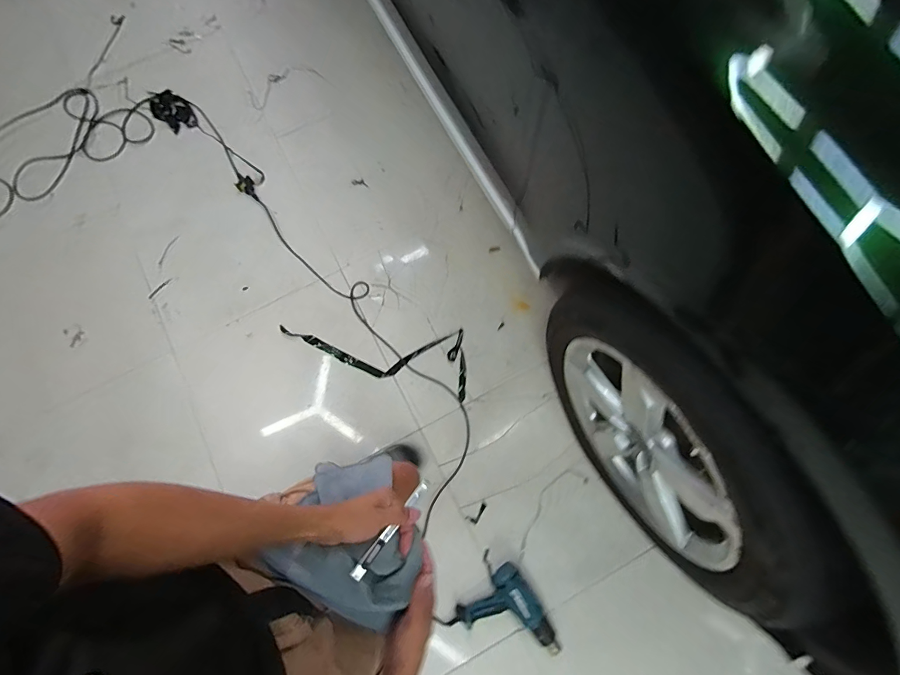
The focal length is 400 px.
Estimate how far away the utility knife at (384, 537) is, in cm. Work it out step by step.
Edges: (425, 481), (353, 579)
Actual span parallel to the image plane ≈ 14.7 cm
Apparent span = √((425 − 353)² + (579 − 481)²) = 122 px
Depth = focal length × actual span / apparent span = 400 × 14.7 / 122 = 48.2 cm
